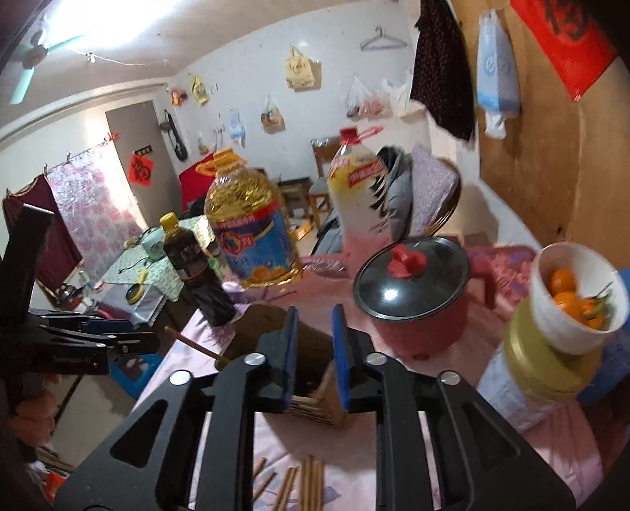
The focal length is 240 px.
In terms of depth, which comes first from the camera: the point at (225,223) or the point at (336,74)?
point at (225,223)
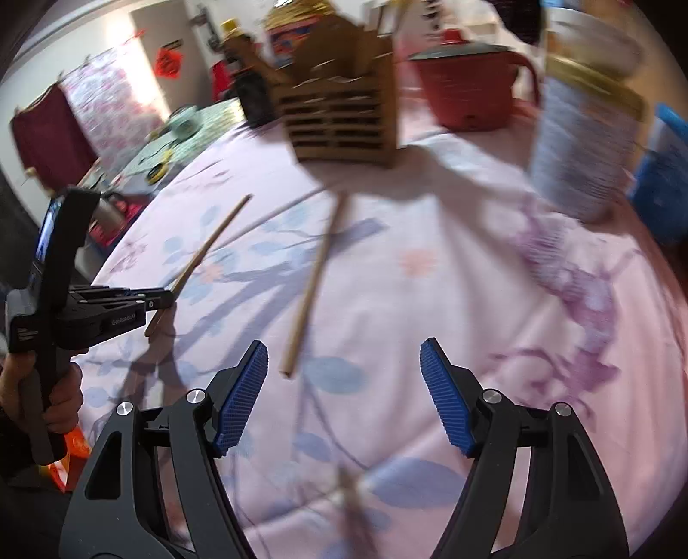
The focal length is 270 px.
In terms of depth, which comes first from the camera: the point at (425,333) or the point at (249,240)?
point at (425,333)
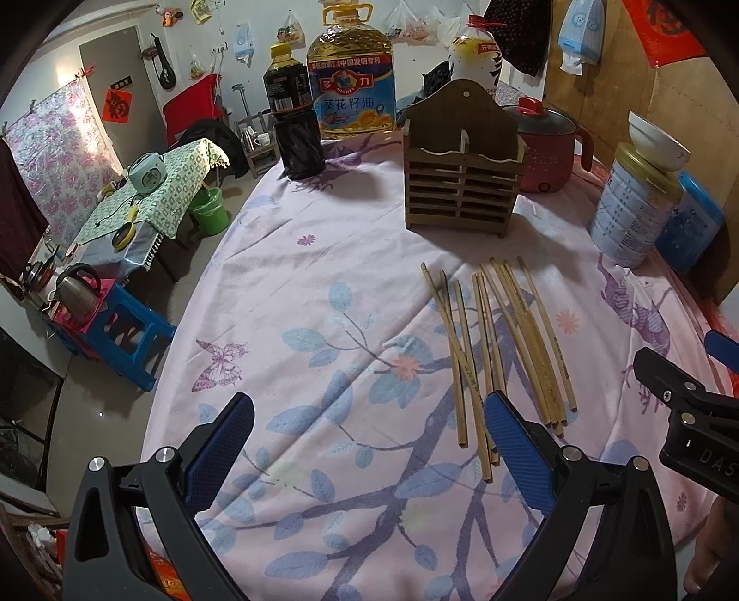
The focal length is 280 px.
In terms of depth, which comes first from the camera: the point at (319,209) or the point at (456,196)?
point at (456,196)
